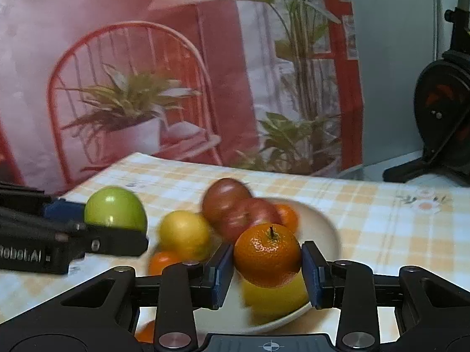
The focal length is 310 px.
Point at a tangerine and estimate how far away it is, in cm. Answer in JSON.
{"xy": [266, 252], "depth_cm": 12.9}
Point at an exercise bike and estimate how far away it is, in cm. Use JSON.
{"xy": [461, 124], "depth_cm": 105.4}
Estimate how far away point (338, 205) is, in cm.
38.5
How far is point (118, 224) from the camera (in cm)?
17.9
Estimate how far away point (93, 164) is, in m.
0.686
